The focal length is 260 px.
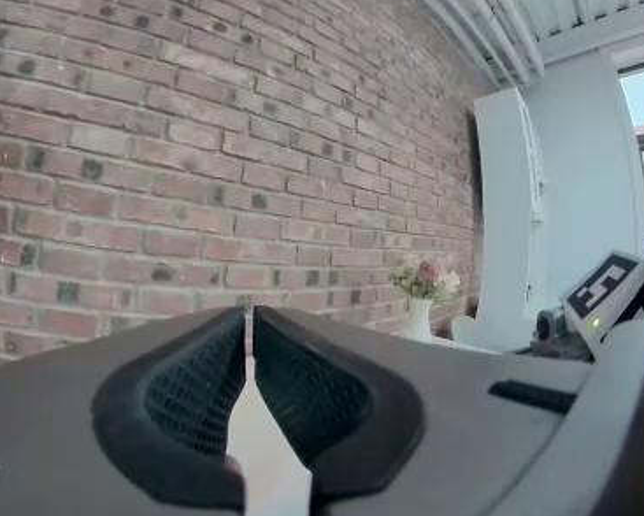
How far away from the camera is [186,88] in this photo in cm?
44.0

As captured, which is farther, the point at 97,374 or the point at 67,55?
the point at 67,55

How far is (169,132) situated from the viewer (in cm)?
43.7

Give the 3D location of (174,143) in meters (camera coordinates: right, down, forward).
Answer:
(-0.299, -0.228, 0.450)

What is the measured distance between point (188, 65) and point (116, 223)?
39.0cm

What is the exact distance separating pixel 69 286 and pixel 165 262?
0.648ft

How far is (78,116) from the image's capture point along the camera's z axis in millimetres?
308

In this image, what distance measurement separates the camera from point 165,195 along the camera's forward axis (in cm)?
45.9

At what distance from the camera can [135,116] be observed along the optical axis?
38.4 centimetres

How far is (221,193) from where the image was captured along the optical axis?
53.9 cm

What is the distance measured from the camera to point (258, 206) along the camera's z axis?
606mm

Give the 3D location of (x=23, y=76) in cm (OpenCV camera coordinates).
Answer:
(-54.8, -30.5, 21.1)

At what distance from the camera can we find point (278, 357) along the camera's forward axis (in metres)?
0.097

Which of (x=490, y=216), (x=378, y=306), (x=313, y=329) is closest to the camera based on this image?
(x=313, y=329)

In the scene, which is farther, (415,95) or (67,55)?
(415,95)

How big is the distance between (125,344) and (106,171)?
492mm

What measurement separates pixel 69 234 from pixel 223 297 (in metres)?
0.349

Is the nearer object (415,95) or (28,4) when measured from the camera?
(28,4)

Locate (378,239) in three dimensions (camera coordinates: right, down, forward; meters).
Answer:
(0.189, -0.058, 0.923)

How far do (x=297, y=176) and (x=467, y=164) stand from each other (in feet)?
4.057

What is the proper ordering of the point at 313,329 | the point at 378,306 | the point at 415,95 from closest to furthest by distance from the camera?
the point at 313,329, the point at 378,306, the point at 415,95

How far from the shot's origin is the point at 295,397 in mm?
89

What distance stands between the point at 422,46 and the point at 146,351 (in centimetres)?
164.1
